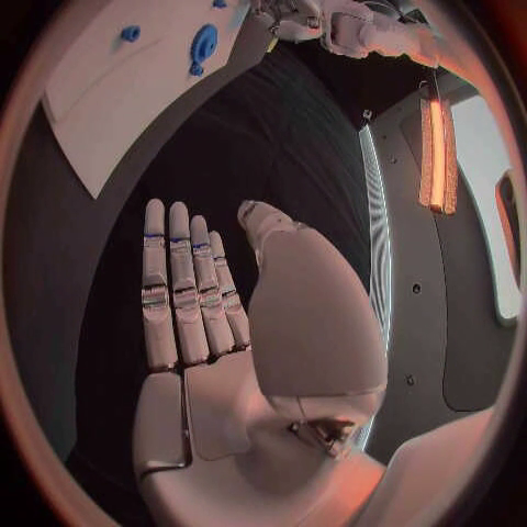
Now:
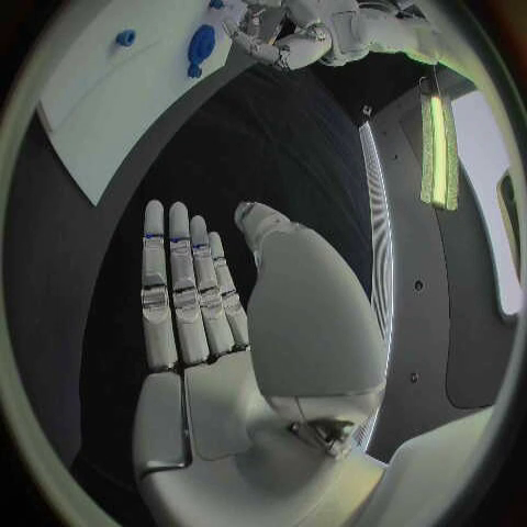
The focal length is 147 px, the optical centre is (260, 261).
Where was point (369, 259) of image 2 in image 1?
[367, 261]
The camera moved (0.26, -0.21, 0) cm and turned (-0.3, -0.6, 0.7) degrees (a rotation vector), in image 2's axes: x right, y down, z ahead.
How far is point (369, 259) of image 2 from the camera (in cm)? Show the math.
In image 1: (367, 261)
Lens distortion: too large to triangulate
Depth by eye: about 133.8 cm
